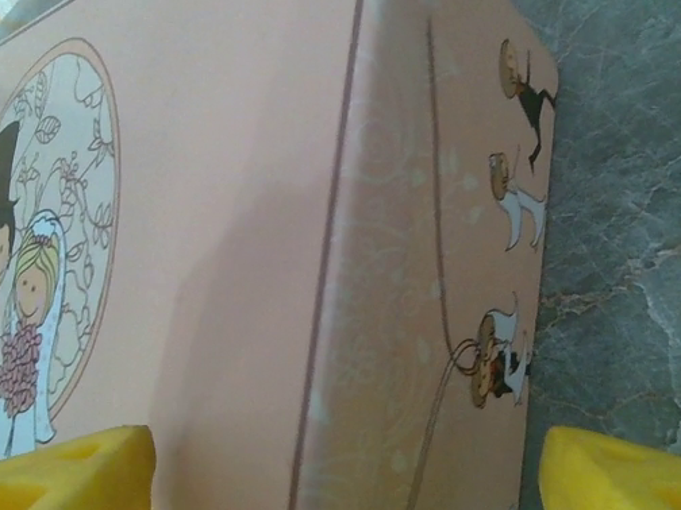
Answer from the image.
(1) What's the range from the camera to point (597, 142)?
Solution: 137 millimeters
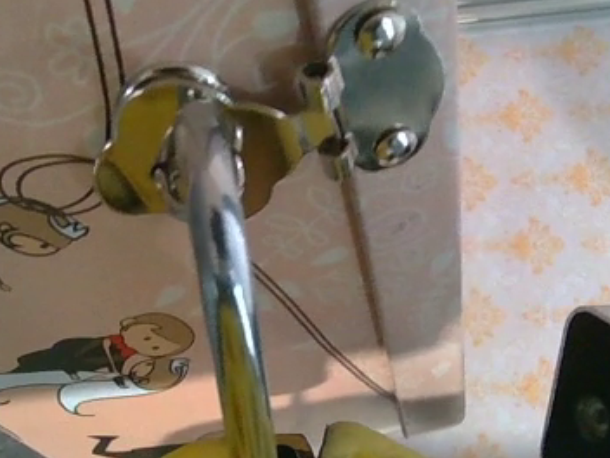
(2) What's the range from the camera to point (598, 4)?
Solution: 729 millimeters
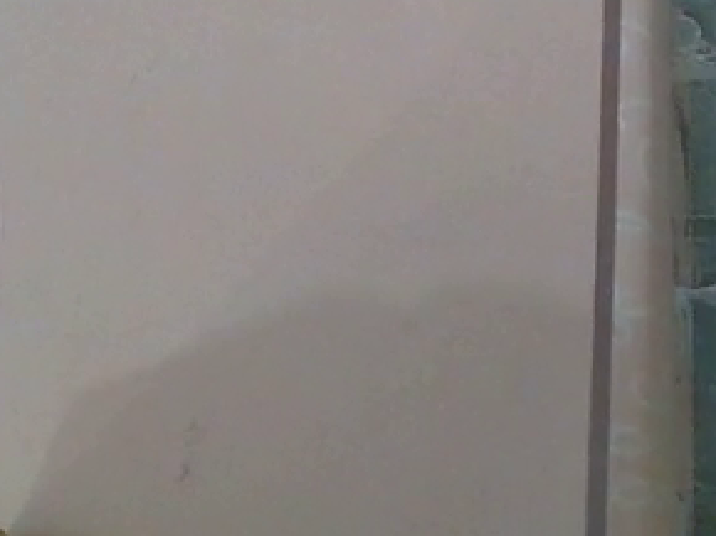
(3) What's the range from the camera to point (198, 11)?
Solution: 102 millimeters
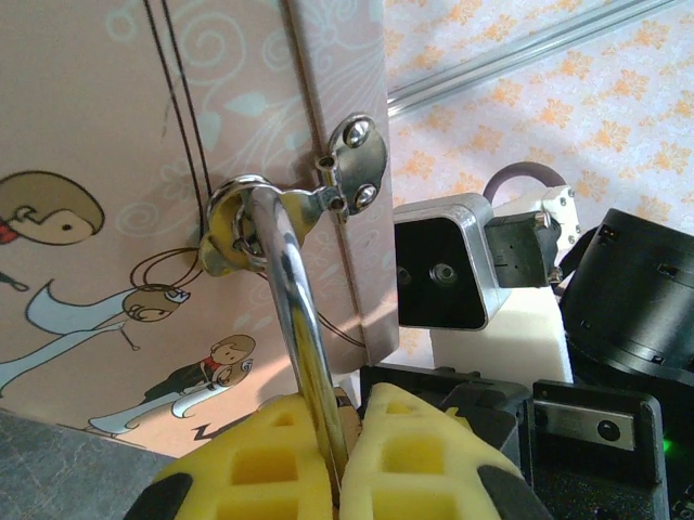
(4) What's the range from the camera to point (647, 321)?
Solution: 167 millimeters
